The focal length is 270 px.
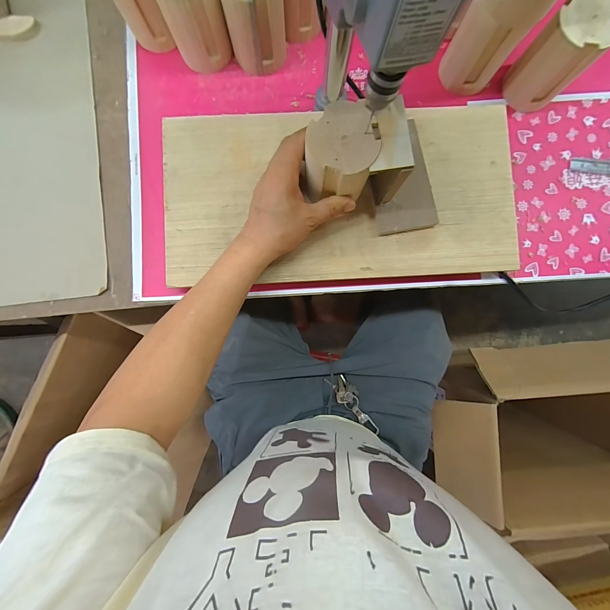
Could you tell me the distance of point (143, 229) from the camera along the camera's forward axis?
15.79 inches

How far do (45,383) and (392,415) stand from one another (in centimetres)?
66.3

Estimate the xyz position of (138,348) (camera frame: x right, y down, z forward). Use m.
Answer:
(-0.171, 0.045, 0.274)

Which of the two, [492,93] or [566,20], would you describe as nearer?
[566,20]

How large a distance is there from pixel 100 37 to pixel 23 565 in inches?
25.81

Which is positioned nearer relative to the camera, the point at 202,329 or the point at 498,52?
the point at 202,329

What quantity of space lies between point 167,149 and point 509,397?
737mm

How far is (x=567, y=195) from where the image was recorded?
40.3cm

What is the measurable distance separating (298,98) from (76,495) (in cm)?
52.8

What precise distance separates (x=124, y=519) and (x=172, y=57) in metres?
0.579

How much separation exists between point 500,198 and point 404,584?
44.0 cm

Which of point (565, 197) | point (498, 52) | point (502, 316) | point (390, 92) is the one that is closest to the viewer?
point (390, 92)

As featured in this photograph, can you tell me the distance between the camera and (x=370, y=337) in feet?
1.759

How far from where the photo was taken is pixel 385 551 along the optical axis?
17.1 cm

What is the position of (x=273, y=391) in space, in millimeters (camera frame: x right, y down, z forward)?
(-58, 160, 493)

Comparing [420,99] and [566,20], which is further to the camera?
[420,99]

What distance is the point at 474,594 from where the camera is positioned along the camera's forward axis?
0.159 meters

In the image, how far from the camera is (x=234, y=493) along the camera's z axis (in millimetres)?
225

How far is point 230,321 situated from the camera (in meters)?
0.315

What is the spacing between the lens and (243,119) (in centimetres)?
37.2

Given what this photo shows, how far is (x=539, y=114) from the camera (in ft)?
1.324

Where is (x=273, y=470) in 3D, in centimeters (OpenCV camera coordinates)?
(-2.9, 15.0, 24.1)

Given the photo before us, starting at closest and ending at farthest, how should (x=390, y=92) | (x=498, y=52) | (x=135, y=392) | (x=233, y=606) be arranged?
(x=233, y=606) → (x=390, y=92) → (x=135, y=392) → (x=498, y=52)
